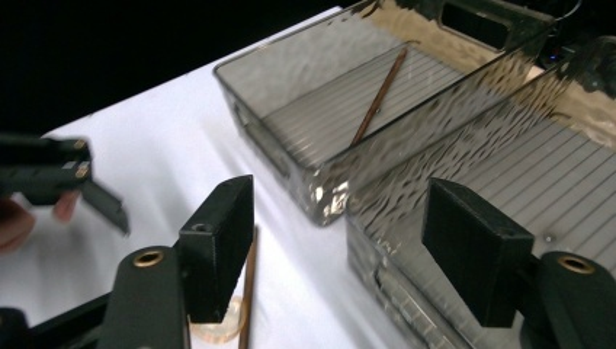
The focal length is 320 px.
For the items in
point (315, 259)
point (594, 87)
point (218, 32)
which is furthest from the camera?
point (218, 32)

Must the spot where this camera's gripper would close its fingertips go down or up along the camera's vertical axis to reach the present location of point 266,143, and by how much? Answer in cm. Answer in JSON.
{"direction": "up", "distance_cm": 3.2}

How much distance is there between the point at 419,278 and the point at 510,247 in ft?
0.54

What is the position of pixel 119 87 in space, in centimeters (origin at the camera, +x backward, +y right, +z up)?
(-48.9, -29.3, 13.5)

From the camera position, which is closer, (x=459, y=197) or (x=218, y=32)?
(x=459, y=197)

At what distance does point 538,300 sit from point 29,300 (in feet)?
1.08

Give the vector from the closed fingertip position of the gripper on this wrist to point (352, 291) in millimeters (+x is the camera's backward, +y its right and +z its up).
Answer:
(-108, 22, -75)

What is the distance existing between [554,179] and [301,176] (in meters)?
0.21

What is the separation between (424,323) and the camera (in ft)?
0.52

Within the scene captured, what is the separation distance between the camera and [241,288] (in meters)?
0.23

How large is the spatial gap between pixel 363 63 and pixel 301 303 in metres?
0.28

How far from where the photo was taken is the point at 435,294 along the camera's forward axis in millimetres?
211

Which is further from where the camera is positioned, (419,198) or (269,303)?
(419,198)

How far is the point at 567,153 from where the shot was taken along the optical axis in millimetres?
269

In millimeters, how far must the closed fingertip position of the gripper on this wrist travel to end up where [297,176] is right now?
104

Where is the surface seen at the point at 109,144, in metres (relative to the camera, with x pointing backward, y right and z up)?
(-0.348, -0.220, 0.033)

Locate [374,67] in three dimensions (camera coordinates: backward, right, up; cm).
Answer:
(-37.2, 7.8, 12.6)

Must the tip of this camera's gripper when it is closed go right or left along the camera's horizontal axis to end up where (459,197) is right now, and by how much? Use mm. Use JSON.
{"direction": "right", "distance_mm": 33}

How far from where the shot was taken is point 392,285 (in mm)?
169

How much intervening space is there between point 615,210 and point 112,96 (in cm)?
61.2

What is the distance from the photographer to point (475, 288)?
0.08 meters

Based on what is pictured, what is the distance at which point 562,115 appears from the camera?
292 millimetres

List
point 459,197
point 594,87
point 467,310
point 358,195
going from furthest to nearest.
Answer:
point 594,87 → point 467,310 → point 358,195 → point 459,197

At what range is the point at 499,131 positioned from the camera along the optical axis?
248 millimetres

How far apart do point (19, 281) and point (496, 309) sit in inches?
13.34

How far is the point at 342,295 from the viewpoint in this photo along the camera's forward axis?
0.719ft

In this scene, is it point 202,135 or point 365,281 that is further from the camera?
point 202,135
